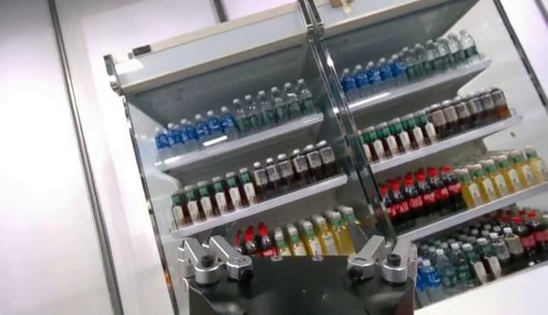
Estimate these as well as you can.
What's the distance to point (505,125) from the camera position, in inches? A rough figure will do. About 57 inches.
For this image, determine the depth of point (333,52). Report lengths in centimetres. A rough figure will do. Close to 156 centimetres.
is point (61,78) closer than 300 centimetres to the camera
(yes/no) yes
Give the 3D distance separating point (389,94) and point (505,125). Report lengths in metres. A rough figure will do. Around 0.61 metres, point to point.
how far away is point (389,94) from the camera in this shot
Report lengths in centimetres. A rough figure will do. That's 149 centimetres.
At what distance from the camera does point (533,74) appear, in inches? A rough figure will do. I'd say 53 inches.
